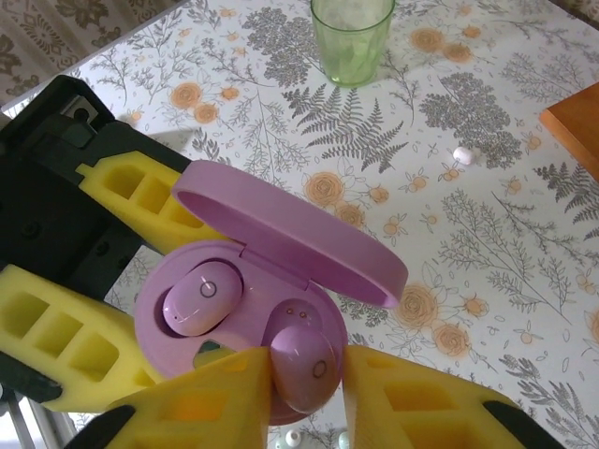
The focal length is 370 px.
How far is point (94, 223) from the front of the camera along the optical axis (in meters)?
0.145

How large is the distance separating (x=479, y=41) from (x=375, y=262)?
1.566 ft

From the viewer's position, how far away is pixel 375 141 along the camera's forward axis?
403 millimetres

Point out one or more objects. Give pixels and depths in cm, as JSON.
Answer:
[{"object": "open lilac charging case", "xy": [245, 303], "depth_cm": 9.9}, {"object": "glossy pink earbud", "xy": [304, 363], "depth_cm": 8.3}]

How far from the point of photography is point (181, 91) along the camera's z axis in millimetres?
455

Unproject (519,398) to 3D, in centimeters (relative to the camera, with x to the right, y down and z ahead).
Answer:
(18.0, 14.4, 29.8)

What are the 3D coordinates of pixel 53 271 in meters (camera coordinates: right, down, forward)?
(-0.092, 0.018, 0.134)

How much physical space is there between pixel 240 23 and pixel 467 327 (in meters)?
0.461

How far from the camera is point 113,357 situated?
10.2 cm

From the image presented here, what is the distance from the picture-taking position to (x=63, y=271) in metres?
0.137

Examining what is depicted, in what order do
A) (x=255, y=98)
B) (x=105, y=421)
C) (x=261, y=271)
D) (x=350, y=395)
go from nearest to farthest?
(x=105, y=421) < (x=350, y=395) < (x=261, y=271) < (x=255, y=98)

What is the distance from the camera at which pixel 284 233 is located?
70 millimetres

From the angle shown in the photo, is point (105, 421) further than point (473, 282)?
No

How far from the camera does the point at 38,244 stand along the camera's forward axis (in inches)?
4.97

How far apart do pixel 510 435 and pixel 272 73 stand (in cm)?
45.9

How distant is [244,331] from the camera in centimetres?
9.8

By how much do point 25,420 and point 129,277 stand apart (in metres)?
0.153

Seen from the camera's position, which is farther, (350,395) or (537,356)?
(537,356)
